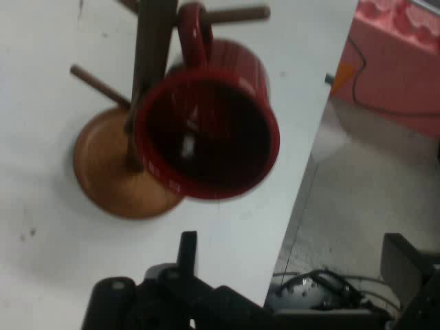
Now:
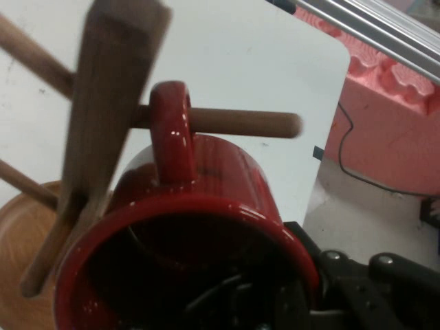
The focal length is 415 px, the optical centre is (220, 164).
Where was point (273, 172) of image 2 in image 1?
[290, 96]
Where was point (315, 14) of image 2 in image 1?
out of view
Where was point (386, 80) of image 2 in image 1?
[400, 22]
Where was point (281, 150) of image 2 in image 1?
[297, 78]
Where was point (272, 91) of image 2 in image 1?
[289, 29]
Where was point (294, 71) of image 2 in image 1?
[308, 11]
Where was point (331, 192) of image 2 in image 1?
[351, 135]
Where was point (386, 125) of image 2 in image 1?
[402, 66]
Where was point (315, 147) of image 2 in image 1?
[327, 74]
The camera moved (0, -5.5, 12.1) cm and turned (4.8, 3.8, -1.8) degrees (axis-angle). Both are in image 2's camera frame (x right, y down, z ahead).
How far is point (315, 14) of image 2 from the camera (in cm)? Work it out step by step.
Same point in image 1: out of view, so can't triangulate
Depth by eye ≈ 79.6 cm
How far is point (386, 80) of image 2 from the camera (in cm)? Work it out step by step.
Same point in image 1: (400, 22)
Lens distortion: small
Without the rotation = (400, 22) rotated by (-4.8, -3.8, 1.8) degrees = (368, 68)
Parallax in x = 368 - 386 = -18 px
Pixels from centre = 368 - 220 = 148 px
Depth = (focal length × move right - pixels from centre × move ahead) / parallax = (415 × 0 - 148 × 12.1) / (-18) = (0 - 1790.8) / (-18) = -1790.8 / (-18) = 99.5 cm
